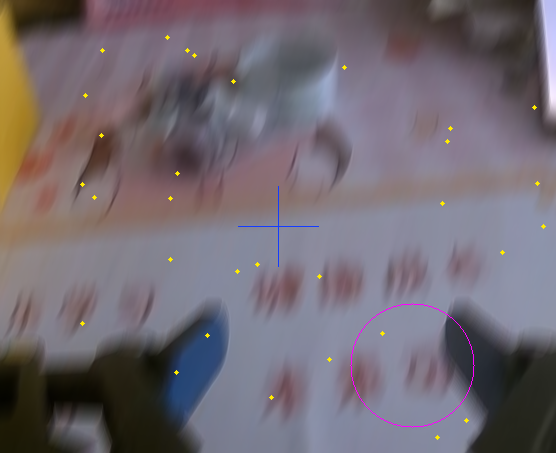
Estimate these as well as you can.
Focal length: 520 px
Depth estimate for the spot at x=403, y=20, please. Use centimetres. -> 53.5 cm
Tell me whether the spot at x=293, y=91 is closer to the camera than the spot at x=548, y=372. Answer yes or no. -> No
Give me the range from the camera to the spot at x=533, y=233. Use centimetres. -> 30.8 cm
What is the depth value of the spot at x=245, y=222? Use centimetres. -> 33.8 cm
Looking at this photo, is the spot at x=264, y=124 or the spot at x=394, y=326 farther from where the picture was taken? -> The spot at x=264, y=124
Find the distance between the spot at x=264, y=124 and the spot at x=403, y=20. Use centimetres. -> 25.3 cm
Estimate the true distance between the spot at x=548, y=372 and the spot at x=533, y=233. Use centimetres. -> 25.9 cm
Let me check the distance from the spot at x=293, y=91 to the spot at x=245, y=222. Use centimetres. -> 11.0 cm
